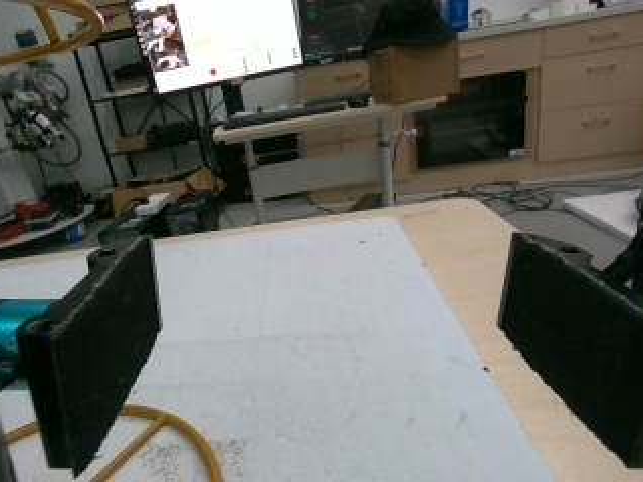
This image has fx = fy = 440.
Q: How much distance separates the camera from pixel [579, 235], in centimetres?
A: approximately 194.9 centimetres
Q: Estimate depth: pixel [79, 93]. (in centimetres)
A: approximately 314.2 centimetres
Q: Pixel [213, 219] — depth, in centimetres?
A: approximately 205.7 centimetres
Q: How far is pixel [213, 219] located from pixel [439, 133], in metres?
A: approximately 1.501 metres
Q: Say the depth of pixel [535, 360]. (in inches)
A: approximately 3.6 inches
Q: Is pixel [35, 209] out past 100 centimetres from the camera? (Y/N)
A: Y
